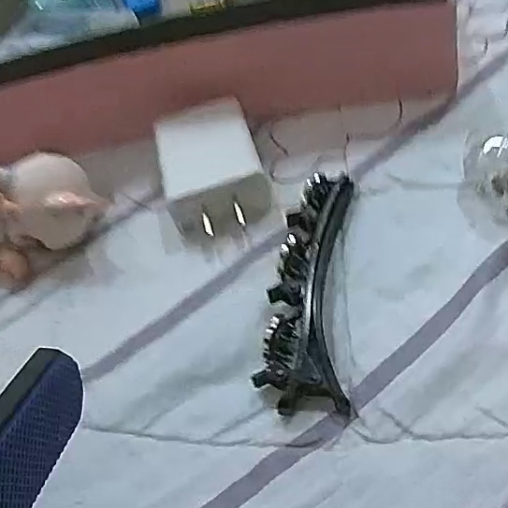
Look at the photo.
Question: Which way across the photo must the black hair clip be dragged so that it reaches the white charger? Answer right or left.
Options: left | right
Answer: left

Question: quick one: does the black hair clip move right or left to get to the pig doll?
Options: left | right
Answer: left

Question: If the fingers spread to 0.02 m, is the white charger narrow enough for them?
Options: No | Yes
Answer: No

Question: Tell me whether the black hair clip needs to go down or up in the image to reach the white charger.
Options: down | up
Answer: up

